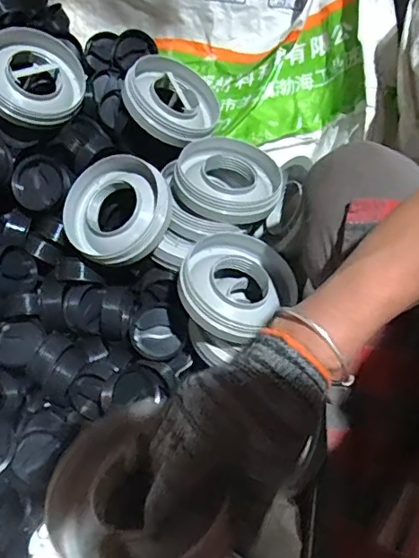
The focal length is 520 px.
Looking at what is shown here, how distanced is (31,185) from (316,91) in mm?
406

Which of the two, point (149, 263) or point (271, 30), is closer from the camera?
point (149, 263)

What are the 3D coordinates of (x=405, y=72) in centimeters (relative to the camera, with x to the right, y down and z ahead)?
(20.9, -22.1, 55.9)

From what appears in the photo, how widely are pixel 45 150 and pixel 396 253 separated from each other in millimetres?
532

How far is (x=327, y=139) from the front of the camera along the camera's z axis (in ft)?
2.293

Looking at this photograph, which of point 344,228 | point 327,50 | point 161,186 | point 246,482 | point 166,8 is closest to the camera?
point 246,482

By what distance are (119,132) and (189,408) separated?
0.497 m

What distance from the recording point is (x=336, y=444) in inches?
16.90

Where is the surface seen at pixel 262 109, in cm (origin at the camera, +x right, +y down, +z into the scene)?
(7.5, -24.0, 74.0)

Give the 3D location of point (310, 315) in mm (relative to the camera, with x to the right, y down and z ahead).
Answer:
(66, 24, 340)

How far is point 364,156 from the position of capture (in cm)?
48.3

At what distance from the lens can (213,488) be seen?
31.1 cm

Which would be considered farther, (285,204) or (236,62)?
(236,62)

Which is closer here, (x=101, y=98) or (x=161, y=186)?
(x=161, y=186)

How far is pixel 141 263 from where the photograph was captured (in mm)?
640

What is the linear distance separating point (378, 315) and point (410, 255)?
0.045 metres

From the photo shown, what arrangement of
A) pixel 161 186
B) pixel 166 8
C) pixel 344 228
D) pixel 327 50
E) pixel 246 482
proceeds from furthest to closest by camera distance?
pixel 166 8 → pixel 327 50 → pixel 161 186 → pixel 344 228 → pixel 246 482

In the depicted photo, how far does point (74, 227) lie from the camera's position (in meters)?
0.625

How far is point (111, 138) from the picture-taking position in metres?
0.728

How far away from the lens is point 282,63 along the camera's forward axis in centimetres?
73.8

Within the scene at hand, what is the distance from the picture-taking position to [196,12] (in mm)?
785

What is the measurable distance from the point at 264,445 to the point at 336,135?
490mm

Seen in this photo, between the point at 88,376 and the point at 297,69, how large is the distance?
51.2cm
